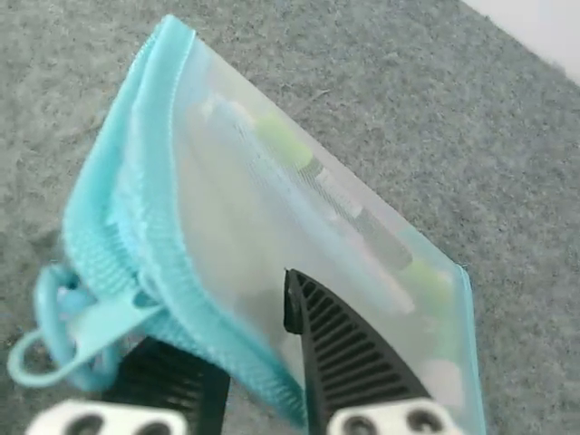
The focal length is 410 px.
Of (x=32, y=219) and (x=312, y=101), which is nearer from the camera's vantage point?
(x=32, y=219)

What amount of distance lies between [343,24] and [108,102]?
0.20 metres

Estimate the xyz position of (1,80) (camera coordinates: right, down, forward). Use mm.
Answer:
(-187, -86, 255)

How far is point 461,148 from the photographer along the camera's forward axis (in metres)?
0.32

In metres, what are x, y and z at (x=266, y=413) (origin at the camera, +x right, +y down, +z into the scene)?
(-0.017, 0.106, 0.221)

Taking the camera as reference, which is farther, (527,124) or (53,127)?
(527,124)

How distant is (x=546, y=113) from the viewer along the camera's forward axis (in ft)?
1.16

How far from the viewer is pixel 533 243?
30.1cm

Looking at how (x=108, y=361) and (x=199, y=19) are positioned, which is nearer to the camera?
(x=108, y=361)

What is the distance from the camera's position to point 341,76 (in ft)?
1.04

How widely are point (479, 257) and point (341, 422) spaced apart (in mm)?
245

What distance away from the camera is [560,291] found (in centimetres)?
29.2

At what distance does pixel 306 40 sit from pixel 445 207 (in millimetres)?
167

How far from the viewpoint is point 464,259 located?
0.28m

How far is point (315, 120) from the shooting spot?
0.30 m

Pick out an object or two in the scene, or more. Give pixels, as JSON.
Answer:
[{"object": "pouch", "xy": [299, 208]}, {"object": "green-tipped pen", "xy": [290, 149]}]

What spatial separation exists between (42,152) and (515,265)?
0.32 metres

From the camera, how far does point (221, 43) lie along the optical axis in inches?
11.90
